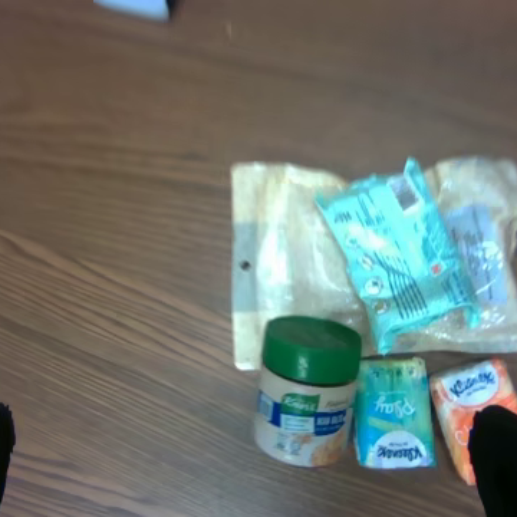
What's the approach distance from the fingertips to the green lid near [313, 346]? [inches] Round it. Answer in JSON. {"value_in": 7}
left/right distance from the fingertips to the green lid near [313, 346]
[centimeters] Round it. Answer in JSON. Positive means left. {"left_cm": -4}
